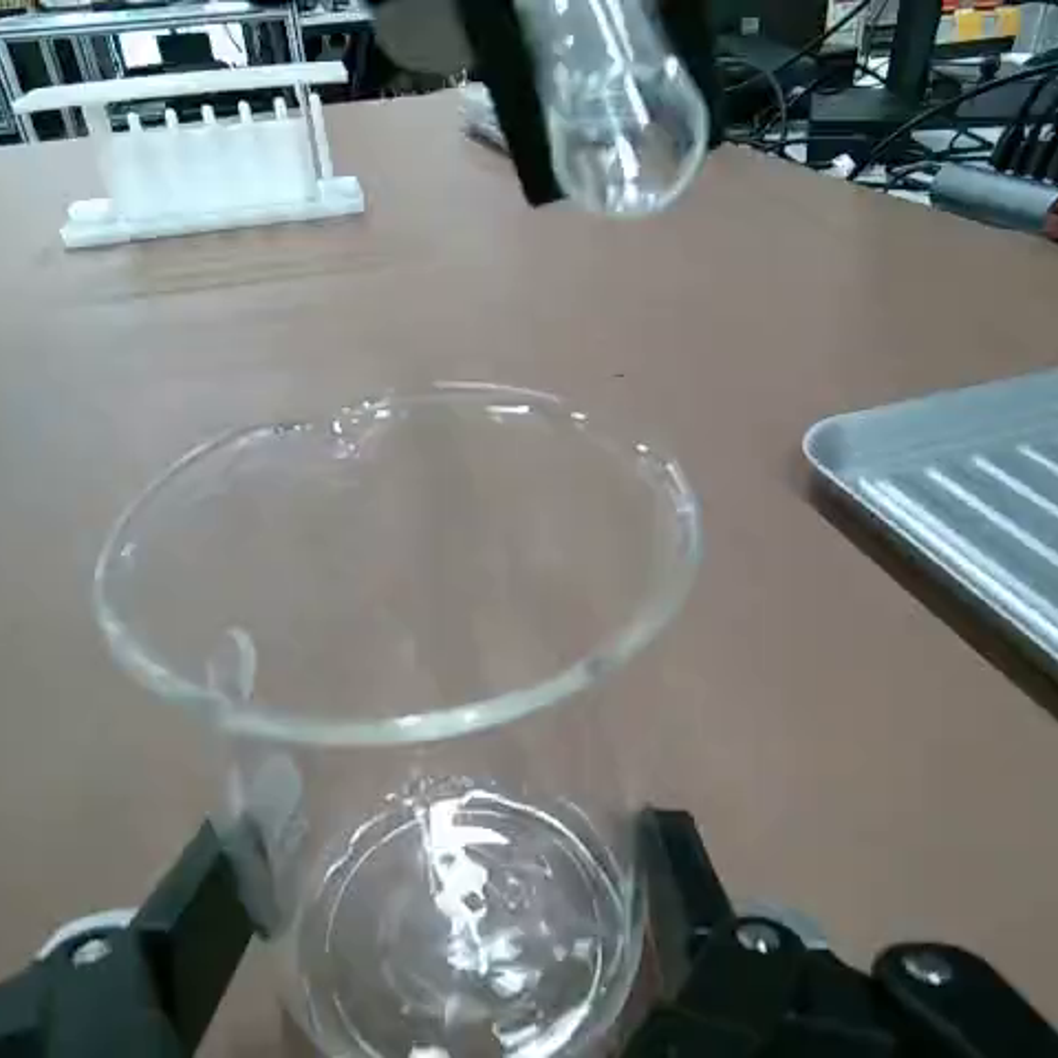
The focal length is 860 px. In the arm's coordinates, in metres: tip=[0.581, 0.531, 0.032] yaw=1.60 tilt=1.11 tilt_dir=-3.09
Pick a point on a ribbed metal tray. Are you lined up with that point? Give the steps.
Ribbed metal tray: pixel (1052, 490)
Where the gripper would land if it went straight down: (467, 907)
Offset right in the picture ≈ 0.188 m
Offset up in the picture ≈ 0.142 m
Picture right, in the arm's axes = (cos(yaw), sin(yaw)) = (cos(1.60), sin(1.60)) = (-0.029, 1.000)
Picture up, in the arm's axes = (-sin(yaw), cos(yaw)) = (-1.000, -0.029)
Move = offset right * picture right + offset up * picture up = 0.188 * (-0.029, 1.000) + 0.142 * (-1.000, -0.029) = (-0.147, 0.184) m
Goal = tip + move = (0.581, 0.531) + (-0.147, 0.184) = (0.434, 0.715) m
Distance to move = sqrt((-0.147)^2 + 0.184^2) = 0.236 m
Lined up (within 0.02 m)? 0.236 >= 0.02, so no
